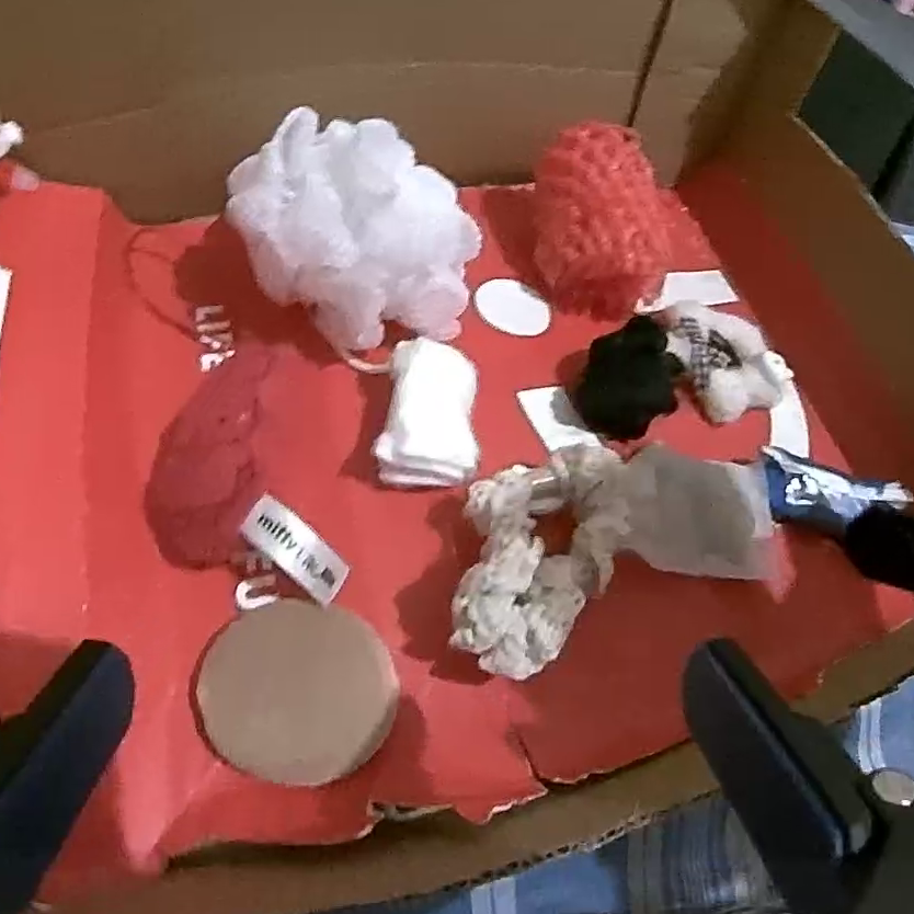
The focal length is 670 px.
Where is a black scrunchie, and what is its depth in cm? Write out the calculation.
Location: (626, 383)
Opposite edges: (600, 337), (650, 423)
Span in the image = sqrt((650 - 600)^2 + (423 - 337)^2) = 99 px
Actual span: about 3.6 cm
Distance = focal length * actual span / span in the image = 670 * 3.6 / 99 = 24.4 cm
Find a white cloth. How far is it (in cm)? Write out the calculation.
Location: (425, 447)
Opposite edges: (426, 339), (426, 487)
Span in the image = 487 - 339 = 148 px
Actual span: about 4.9 cm
Distance = focal length * actual span / span in the image = 670 * 4.9 / 148 = 22.2 cm
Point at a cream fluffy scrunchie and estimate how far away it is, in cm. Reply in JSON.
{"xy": [516, 601], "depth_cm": 17.9}
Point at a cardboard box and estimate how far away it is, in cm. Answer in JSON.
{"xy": [145, 56], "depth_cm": 20.3}
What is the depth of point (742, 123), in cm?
29.2
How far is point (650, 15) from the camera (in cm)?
23.4
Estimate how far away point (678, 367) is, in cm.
23.6
